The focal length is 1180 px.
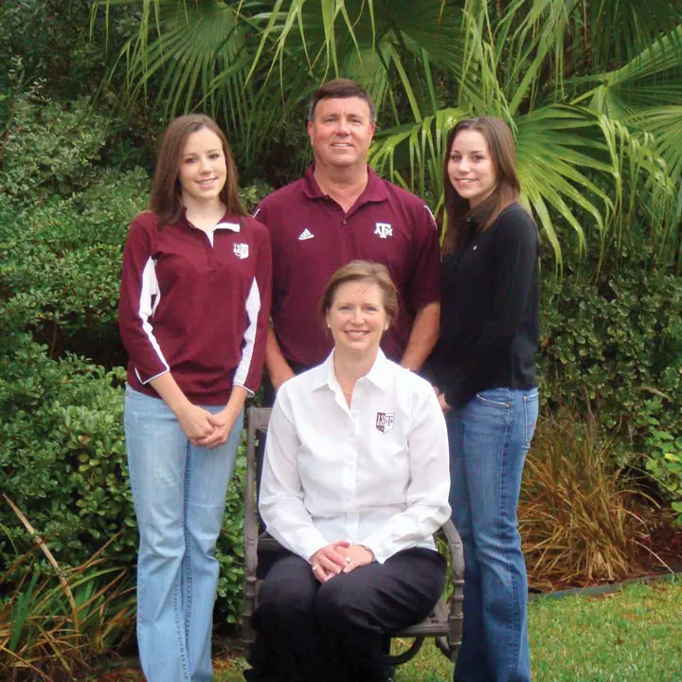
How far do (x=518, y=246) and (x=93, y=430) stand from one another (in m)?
1.96

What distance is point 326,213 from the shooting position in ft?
13.8

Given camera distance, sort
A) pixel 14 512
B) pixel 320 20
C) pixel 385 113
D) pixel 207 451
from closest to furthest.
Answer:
1. pixel 207 451
2. pixel 14 512
3. pixel 320 20
4. pixel 385 113

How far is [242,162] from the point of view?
7.34 m

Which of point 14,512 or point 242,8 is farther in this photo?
point 242,8

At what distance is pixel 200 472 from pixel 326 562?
0.57 meters

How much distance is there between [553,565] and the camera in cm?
618

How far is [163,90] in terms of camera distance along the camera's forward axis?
273 inches

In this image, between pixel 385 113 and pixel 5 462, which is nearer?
pixel 5 462

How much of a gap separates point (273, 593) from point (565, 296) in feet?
12.9

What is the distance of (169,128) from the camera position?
156 inches

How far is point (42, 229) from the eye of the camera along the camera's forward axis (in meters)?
5.22

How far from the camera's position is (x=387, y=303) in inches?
153

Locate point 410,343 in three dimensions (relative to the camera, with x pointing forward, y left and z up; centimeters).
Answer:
(428, -25, -1)

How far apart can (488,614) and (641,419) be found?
129 inches

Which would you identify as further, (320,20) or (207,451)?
(320,20)

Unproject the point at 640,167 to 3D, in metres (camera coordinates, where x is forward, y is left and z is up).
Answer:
(6.30, -1.60, 0.93)

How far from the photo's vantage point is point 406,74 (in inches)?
258

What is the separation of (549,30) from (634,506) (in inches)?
111

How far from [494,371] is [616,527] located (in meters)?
2.71

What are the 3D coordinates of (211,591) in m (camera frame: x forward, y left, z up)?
(4.04, 0.44, -0.86)

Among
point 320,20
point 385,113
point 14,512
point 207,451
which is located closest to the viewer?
point 207,451

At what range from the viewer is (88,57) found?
7285 millimetres
